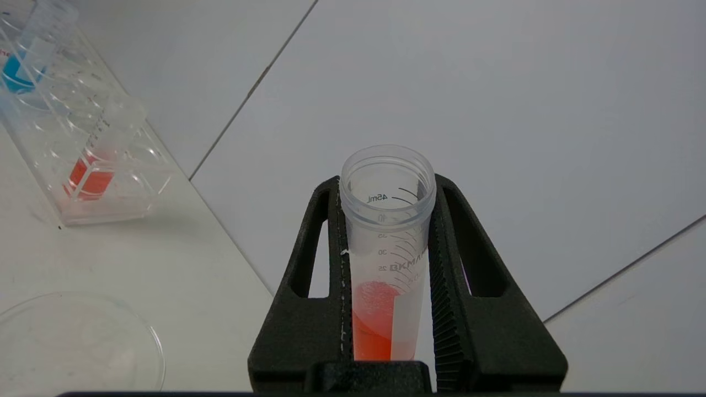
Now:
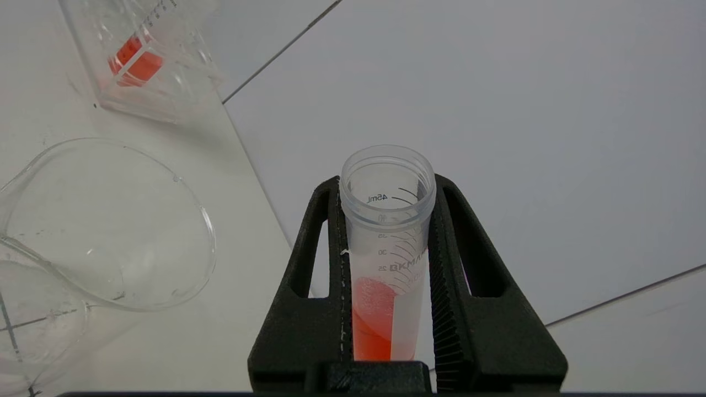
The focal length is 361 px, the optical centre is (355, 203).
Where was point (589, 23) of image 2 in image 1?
[493, 41]
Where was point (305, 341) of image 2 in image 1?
on the gripper
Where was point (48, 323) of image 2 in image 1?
out of view
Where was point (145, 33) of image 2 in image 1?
[89, 154]
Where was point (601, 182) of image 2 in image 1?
[541, 187]
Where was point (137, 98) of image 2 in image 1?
[99, 209]
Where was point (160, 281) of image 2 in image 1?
[146, 380]
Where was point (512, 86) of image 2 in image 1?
[439, 113]
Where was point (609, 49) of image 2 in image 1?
[517, 62]
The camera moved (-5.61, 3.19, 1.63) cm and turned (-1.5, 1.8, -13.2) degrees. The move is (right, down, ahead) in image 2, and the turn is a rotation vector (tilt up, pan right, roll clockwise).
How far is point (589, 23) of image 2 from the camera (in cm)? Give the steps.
Match in image 1: (493, 41)
Lens distortion: small
With the camera's turn undone = (493, 41) rotated by (1.5, -1.8, 13.2) degrees = (516, 66)
Parallax in x = 516 − 589 = -73 px
Pixels from centre = 516 − 355 = 161 px
Depth = (focal length × move right − pixels from centre × move ahead) ÷ parallax = (361 × (-5.61) − 161 × 1.63) ÷ (-73) = (-2025.21 − 262.43) ÷ (-73) = -2287.64 ÷ (-73) = 31.3 cm
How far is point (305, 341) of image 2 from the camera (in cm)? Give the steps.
Match in image 1: it moves with the camera, so can't triangulate
Estimated depth ≈ 7.4 cm
